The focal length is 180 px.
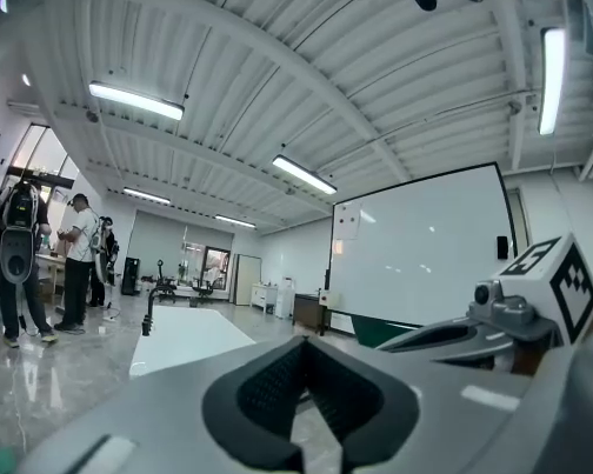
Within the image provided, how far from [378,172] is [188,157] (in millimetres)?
2610

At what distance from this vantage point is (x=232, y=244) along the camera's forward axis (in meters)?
4.70

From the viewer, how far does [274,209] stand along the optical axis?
3.91 m

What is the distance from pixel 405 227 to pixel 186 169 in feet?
10.22

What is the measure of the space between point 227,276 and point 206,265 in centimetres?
67.5

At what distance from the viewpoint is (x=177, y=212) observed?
152.44 inches

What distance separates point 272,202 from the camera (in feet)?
11.63

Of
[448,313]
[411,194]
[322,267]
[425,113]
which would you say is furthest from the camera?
[322,267]

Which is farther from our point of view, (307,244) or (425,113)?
(307,244)

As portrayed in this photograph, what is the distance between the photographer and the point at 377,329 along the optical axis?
168.9 centimetres

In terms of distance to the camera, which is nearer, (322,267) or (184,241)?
(322,267)

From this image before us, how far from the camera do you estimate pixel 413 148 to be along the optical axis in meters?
1.65

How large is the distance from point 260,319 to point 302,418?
2.72 meters

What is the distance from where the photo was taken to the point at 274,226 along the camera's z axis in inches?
174.94

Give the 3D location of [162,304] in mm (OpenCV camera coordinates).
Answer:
(-2854, 1352, 3144)

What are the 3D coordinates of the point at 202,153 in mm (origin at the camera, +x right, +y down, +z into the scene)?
(-1147, -1041, 1997)

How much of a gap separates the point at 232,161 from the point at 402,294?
7.780 feet

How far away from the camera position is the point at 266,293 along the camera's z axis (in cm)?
398.7

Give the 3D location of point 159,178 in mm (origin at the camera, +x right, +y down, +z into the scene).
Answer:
(-2520, -1129, 2826)

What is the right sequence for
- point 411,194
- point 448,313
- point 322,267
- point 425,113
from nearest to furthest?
point 448,313, point 411,194, point 425,113, point 322,267

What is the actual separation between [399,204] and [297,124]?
4.480ft

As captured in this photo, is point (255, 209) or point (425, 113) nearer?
point (425, 113)

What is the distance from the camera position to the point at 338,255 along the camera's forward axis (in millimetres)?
1046
